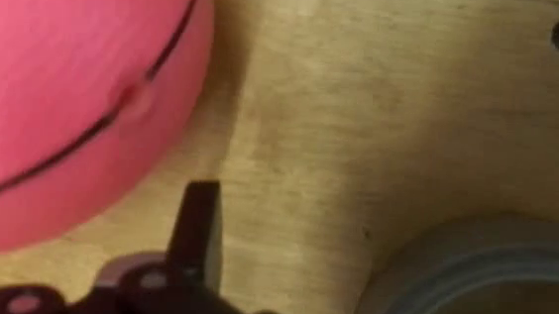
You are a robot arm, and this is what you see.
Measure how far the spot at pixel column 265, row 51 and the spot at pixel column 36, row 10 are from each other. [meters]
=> Roughly 0.101 meters
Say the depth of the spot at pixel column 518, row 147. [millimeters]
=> Roughly 215 millimeters
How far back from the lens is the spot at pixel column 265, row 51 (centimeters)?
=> Roughly 22.3 centimeters
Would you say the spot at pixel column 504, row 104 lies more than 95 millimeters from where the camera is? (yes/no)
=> Yes
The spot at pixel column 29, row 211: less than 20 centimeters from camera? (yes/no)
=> Yes
